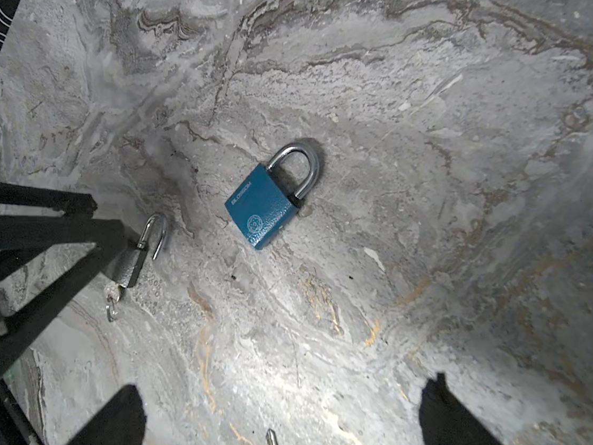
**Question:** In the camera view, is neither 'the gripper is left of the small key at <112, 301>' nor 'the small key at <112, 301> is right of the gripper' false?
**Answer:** No.

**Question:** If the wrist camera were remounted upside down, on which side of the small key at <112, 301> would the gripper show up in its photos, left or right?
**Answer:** Left.

